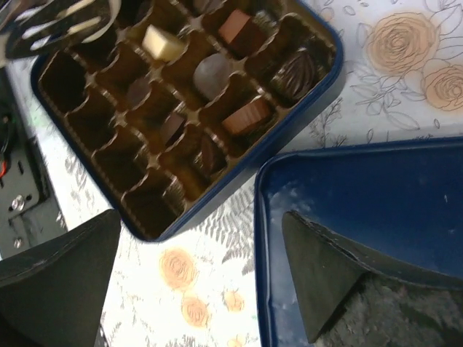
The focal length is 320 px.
Prompt: Suppose I mirror this picture across its horizontal axis. Would the brown moulded insert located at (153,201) then appear on the right or left? Format: JSON
Response: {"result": "left"}

Prompt: Assuming x increases rightward, does the brown moulded insert have a larger x-coordinate than the image's centre pixel? Format: JSON
Response: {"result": "no"}

